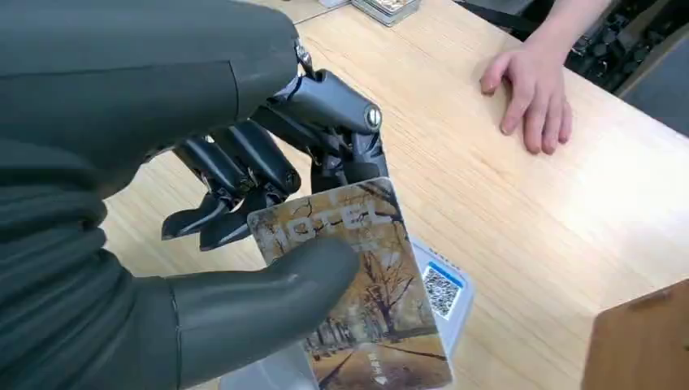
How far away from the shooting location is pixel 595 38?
1.684 m

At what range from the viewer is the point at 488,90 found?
0.425 meters

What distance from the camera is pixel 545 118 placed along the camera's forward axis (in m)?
0.398

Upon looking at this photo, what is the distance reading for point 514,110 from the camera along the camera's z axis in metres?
0.397

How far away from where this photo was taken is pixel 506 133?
1.308 feet

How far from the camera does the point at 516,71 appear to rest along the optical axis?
1.352ft

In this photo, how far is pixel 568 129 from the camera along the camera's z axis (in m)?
0.397

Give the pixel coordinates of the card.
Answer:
[357, 292]
